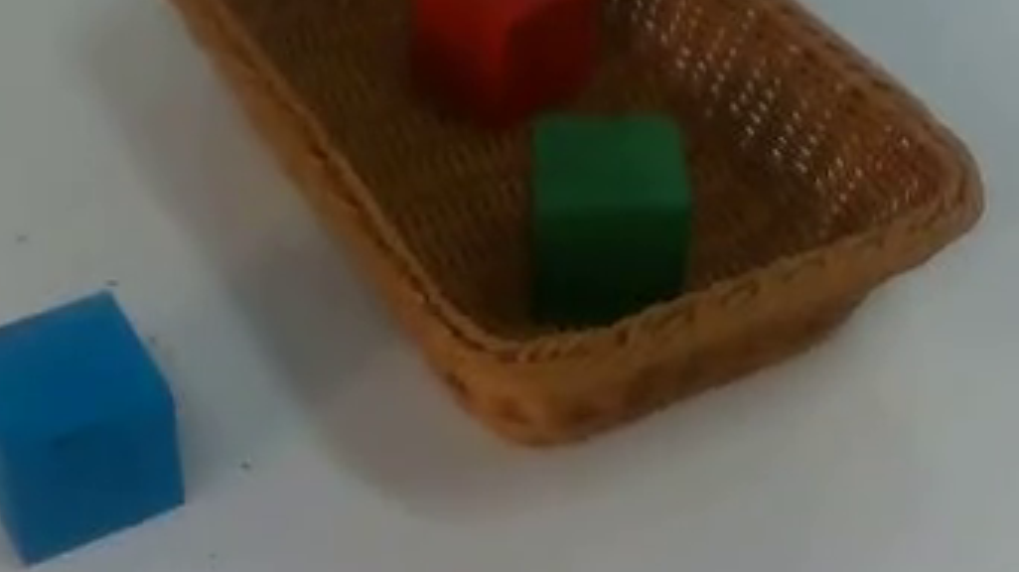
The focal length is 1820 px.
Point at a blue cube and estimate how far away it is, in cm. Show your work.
Location: (64, 424)
Edges: (31, 316), (111, 531)
Size in the image = √((111 − 31)² + (531 − 316)²) = 229 px
True size ≈ 6.7 cm
Distance = focal length × true size ÷ size in the image = 1820 × 6.7 ÷ 229 = 53.2 cm
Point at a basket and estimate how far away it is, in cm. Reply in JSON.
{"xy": [838, 260], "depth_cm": 54.6}
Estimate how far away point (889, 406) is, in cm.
58.7
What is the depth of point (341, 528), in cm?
54.3
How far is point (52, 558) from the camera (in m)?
0.53
